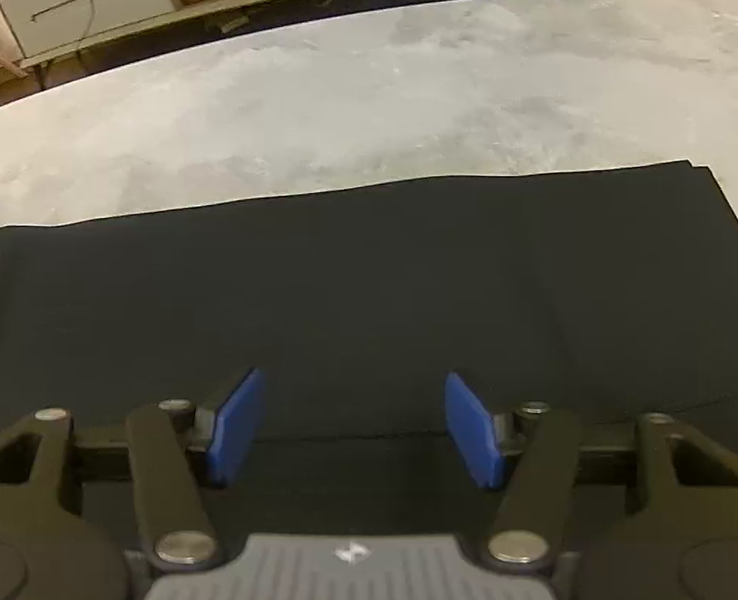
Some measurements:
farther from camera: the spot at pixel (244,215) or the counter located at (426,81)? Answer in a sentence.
It's the counter located at (426,81).

